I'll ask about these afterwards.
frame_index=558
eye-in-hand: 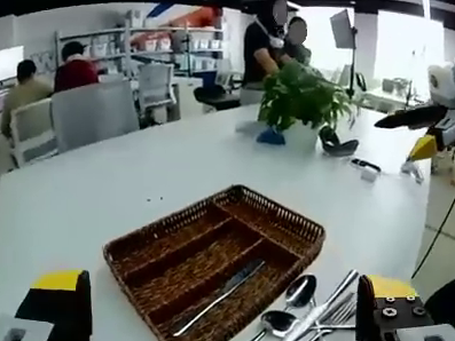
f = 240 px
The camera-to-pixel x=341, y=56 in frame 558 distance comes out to 4.75 meters.
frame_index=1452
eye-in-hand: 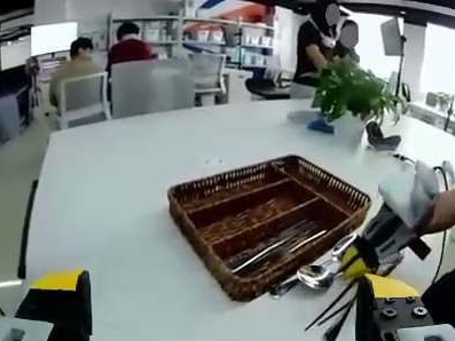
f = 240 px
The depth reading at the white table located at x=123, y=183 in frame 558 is 0.67 meters.
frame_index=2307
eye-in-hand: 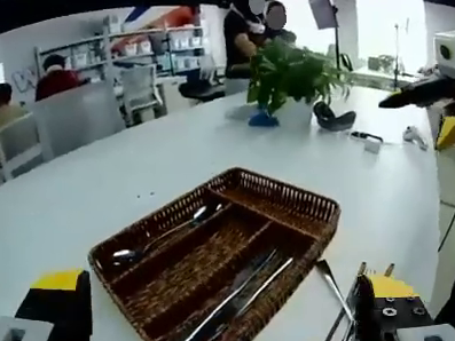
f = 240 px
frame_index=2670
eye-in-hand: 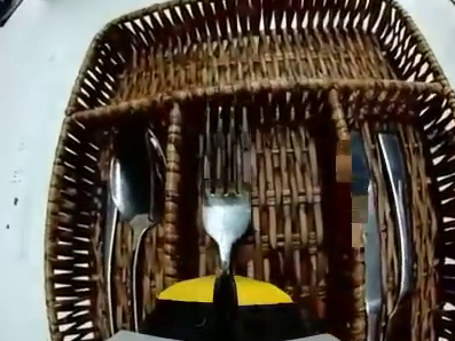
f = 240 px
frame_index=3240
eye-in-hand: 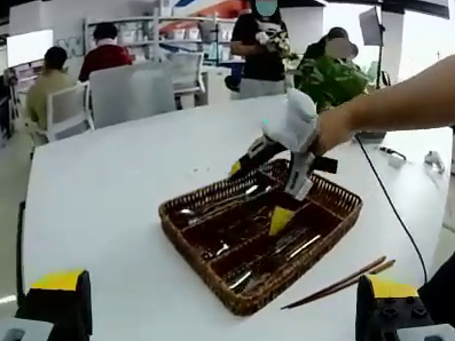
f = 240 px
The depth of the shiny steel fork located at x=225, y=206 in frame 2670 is 0.12 meters.
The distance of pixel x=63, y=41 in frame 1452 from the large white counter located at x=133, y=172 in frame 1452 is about 3.02 meters.
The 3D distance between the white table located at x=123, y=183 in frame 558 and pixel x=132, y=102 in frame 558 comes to 0.69 meters.
